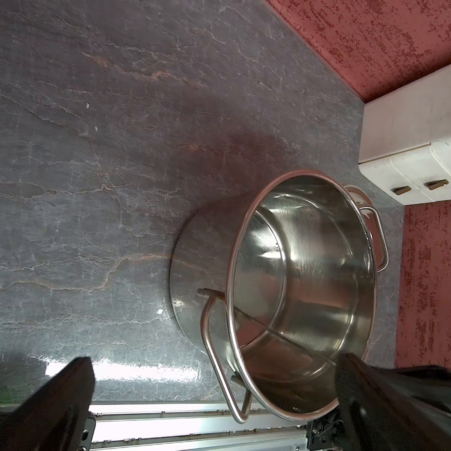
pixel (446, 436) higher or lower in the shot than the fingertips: Lower.
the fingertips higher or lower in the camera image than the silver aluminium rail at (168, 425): Higher.
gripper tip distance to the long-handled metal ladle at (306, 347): 15 inches.
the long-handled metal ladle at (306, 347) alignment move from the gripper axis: 6 inches to the right, then 10 inches down.
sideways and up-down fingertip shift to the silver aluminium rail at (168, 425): 3 inches to the left, then 12 inches down.
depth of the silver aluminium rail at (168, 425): 14 inches.
